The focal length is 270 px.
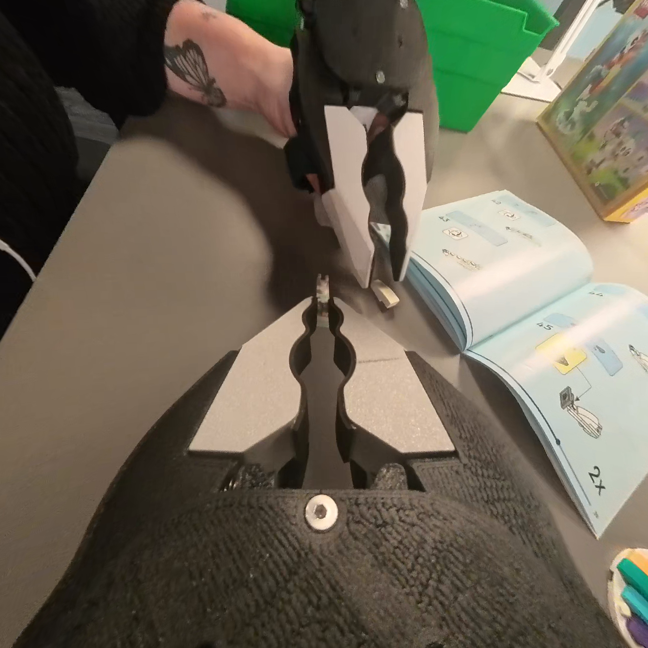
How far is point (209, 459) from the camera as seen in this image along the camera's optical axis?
0.063 m

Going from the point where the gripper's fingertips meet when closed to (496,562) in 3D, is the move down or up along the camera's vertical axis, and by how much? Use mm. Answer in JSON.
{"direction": "down", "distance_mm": 52}

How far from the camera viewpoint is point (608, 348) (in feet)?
0.632

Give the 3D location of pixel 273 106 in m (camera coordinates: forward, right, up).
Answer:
(0.209, -0.039, 0.167)

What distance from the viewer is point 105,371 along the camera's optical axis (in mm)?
143

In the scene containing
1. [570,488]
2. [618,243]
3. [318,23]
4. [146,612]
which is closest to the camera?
[146,612]

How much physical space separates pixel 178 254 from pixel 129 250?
2.9cm

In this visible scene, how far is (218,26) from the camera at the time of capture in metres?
0.204

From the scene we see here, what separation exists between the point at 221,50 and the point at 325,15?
12.2 cm

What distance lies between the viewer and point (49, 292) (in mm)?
155

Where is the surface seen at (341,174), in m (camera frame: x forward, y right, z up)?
(0.154, 0.010, 0.085)

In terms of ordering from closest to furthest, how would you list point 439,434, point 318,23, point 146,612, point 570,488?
point 146,612, point 439,434, point 318,23, point 570,488

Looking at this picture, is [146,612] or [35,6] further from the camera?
[35,6]

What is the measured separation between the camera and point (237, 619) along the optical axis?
0.127 feet

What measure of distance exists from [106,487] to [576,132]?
0.558 metres

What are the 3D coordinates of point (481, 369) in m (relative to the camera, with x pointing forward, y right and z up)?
(0.189, 0.109, -0.032)

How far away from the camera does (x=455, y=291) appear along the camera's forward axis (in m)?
0.185

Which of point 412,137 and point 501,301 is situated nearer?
point 412,137

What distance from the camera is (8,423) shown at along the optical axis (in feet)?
0.411

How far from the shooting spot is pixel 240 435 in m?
0.068

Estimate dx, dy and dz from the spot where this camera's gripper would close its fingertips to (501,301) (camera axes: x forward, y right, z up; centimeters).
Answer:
(4.5, 13.0, 0.3)

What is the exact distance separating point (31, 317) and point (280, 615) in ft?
0.629

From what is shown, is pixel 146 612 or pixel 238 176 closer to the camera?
pixel 146 612

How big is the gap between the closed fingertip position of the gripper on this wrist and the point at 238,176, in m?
0.150

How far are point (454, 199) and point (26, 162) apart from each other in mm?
328

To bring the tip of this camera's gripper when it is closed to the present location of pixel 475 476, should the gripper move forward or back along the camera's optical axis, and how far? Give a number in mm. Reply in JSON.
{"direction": "back", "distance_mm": 94}

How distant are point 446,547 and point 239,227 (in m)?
0.209
